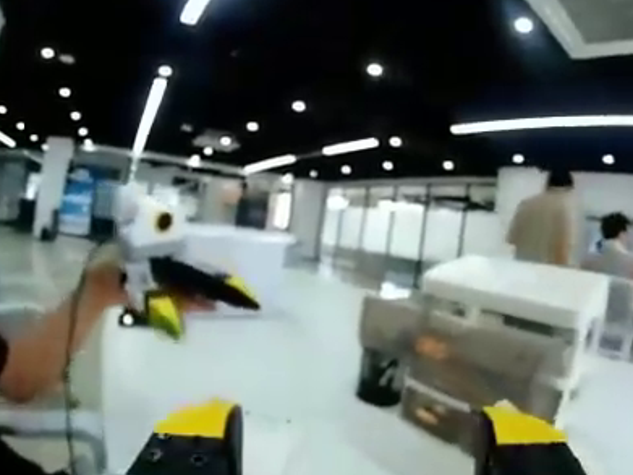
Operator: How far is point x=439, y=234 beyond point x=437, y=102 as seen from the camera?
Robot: About 1.50 meters.
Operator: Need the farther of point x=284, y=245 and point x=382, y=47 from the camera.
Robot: Point x=382, y=47.
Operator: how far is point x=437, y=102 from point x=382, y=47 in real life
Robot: About 1.16 meters.
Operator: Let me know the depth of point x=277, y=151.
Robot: About 5.53 meters.
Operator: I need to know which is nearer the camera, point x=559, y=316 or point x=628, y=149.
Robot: Point x=559, y=316.
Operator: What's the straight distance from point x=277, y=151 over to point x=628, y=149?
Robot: About 5.33 meters.
